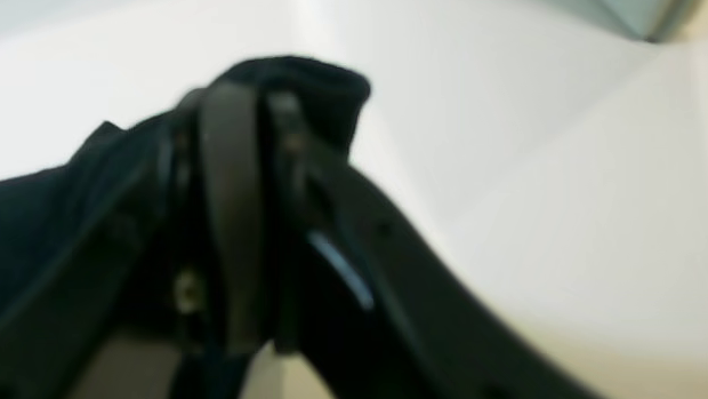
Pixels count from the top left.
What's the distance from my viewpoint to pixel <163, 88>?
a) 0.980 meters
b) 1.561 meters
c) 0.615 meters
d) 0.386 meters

d) 0.386 meters

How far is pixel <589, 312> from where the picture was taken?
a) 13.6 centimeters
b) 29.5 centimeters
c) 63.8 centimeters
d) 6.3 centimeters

b) 29.5 centimeters

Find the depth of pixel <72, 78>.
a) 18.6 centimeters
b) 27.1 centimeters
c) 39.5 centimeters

c) 39.5 centimeters

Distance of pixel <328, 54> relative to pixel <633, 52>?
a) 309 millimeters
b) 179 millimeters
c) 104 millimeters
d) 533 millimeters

b) 179 millimeters

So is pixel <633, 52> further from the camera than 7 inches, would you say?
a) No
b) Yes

b) Yes

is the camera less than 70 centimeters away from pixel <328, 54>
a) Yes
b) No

a) Yes

